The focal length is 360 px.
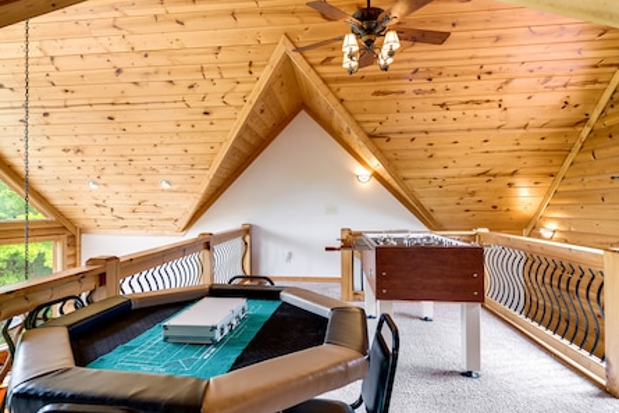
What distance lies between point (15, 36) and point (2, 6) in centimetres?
262

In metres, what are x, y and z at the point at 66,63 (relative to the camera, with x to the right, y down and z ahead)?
(-2.52, -1.48, 3.52)

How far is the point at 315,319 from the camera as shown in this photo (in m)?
1.67

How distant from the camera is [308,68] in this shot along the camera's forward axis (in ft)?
12.2

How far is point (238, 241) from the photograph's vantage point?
18.7 feet

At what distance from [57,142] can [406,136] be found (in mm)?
4415

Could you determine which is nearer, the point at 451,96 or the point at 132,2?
the point at 132,2

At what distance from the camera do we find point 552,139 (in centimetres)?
439

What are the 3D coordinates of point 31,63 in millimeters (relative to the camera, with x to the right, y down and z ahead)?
(-2881, -1481, 3498)

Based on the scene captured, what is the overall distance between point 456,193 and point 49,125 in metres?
5.38

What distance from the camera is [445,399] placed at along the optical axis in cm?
247

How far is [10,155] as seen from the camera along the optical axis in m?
4.81

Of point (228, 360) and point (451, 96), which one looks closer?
point (228, 360)

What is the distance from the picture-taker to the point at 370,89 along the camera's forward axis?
3.89 m

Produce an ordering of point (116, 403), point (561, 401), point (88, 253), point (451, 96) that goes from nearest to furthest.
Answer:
point (116, 403) → point (561, 401) → point (451, 96) → point (88, 253)

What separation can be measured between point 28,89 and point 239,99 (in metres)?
2.35

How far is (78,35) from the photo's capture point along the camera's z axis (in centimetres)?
329

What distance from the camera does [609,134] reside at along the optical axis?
162 inches

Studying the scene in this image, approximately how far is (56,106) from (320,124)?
3.60 meters

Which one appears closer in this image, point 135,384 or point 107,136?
point 135,384

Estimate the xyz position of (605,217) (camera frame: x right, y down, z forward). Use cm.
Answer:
(322, 11, 424)

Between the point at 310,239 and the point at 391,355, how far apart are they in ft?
15.3

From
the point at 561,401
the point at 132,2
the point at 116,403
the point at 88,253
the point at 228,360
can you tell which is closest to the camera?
the point at 116,403
